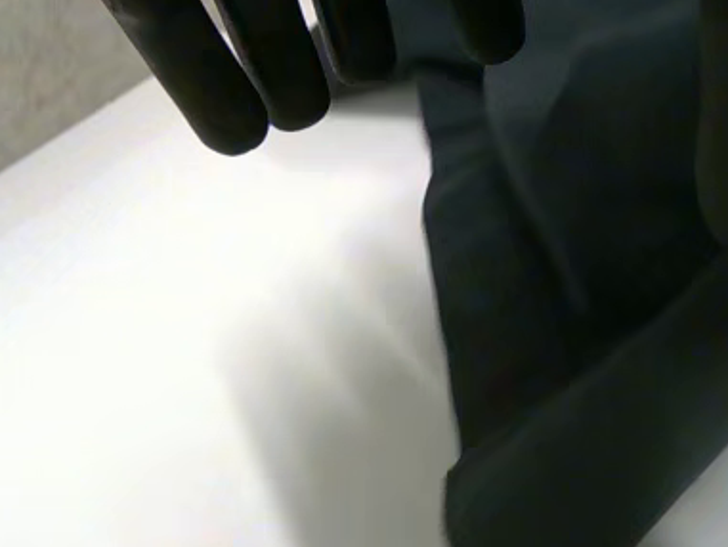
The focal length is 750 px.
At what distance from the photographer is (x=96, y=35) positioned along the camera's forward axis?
2.061 ft

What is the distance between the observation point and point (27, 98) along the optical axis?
2.074 ft

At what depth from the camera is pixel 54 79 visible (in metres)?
0.633

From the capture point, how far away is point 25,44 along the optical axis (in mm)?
613

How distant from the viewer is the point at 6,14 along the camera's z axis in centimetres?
59.9

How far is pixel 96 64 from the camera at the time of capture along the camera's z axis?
2.096 feet

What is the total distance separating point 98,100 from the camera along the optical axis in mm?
650

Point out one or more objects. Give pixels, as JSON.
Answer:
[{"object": "cloth", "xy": [600, 222]}]
